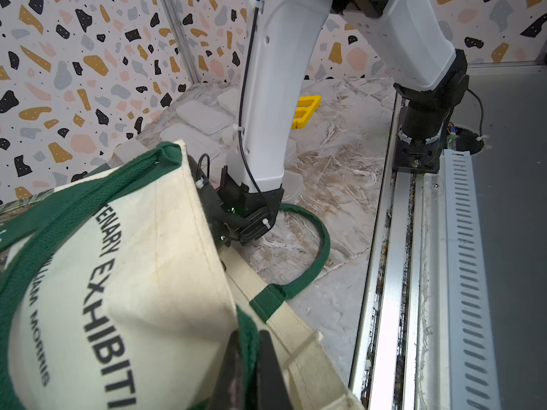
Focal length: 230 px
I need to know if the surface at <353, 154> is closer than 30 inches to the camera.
yep
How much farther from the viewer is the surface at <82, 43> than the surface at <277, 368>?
19.4 inches.
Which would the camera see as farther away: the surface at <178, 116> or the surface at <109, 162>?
The surface at <178, 116> lies farther out.
